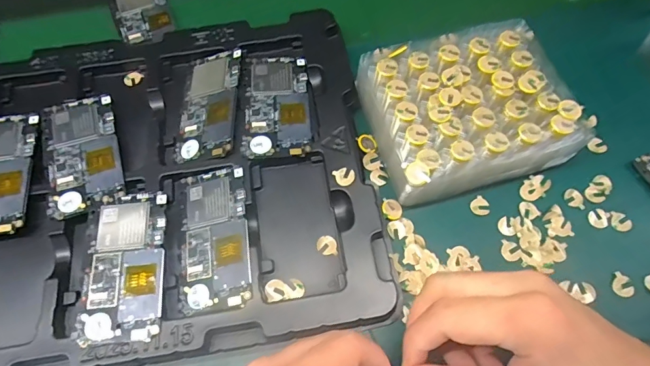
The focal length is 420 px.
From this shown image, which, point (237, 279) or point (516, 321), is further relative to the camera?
point (237, 279)

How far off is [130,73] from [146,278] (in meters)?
0.233

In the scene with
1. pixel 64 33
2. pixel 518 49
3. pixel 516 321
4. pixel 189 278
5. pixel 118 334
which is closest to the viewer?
pixel 516 321

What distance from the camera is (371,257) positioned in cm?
35.5

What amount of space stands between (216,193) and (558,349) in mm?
287

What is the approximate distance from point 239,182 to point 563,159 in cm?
30.1

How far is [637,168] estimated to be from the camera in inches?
15.98

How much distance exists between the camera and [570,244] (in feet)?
1.256

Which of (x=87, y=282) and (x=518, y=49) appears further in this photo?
(x=518, y=49)

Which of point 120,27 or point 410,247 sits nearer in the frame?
point 410,247

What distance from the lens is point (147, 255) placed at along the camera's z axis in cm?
35.2

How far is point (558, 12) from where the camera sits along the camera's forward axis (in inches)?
24.34

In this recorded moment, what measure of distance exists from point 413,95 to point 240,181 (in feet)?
0.580

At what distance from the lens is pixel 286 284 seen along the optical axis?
36.1 centimetres

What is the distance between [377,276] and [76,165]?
0.293m

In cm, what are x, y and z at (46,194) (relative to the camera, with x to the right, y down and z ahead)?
(-25.1, 1.0, 37.9)

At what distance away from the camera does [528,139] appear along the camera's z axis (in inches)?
14.35

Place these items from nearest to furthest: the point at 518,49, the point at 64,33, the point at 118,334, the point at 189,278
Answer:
1. the point at 118,334
2. the point at 189,278
3. the point at 518,49
4. the point at 64,33

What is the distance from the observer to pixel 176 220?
0.380 m

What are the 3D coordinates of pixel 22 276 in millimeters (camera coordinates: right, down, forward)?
(-255, 78, 353)

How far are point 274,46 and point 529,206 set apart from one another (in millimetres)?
308

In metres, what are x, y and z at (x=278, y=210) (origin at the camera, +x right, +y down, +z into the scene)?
(-0.043, 0.025, 0.389)

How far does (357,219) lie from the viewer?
36.8cm
